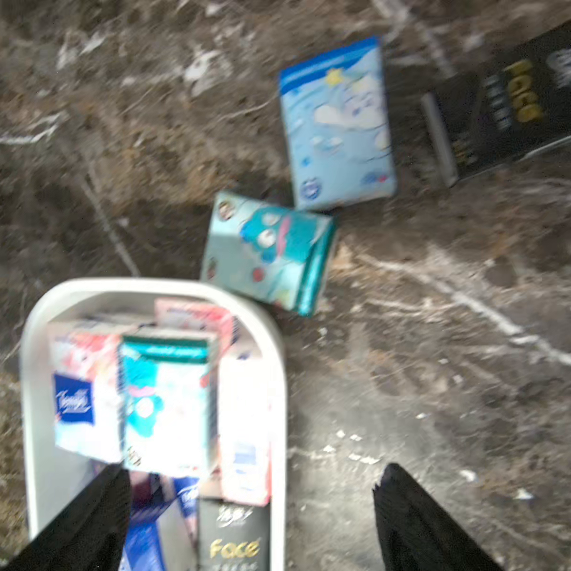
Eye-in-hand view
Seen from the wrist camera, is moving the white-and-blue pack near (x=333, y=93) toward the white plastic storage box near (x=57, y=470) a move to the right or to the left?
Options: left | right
left
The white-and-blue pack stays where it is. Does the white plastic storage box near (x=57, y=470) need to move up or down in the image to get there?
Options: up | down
up
